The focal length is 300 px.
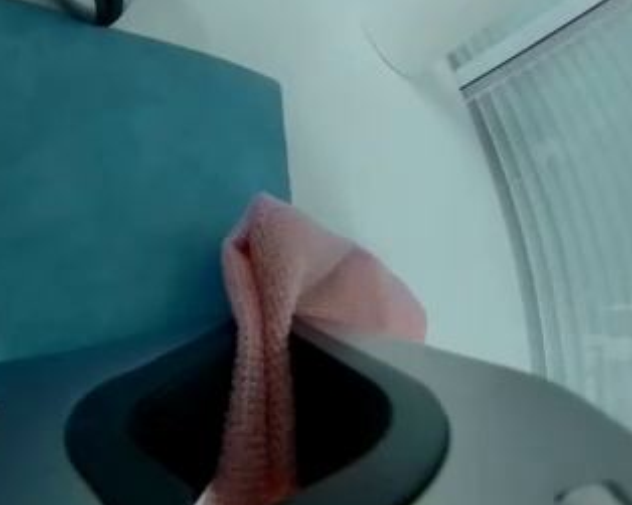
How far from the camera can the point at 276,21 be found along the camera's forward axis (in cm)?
17.0

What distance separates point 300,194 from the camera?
0.515 feet

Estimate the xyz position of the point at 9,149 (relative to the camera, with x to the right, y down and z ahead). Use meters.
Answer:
(-0.098, -0.027, 0.065)

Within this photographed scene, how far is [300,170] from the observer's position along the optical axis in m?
0.160

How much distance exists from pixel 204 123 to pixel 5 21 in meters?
0.098

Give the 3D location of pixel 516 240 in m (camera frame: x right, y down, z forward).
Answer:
(0.268, -0.004, 0.388)

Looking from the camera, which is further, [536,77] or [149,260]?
[536,77]

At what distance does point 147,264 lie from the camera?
95mm

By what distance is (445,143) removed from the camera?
0.306 meters

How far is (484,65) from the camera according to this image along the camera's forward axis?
0.380m

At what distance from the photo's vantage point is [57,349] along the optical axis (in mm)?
73

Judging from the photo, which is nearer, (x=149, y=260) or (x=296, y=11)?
(x=149, y=260)

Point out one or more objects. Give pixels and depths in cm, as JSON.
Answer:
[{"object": "pink cloth", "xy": [314, 282], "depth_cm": 12.3}, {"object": "teal cover", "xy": [5, 184], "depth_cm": 6.4}]

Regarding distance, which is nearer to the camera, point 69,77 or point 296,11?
point 69,77

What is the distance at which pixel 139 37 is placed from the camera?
99 millimetres

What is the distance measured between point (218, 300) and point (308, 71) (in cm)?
16.0

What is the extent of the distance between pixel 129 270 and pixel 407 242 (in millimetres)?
176

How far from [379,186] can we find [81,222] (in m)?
0.176
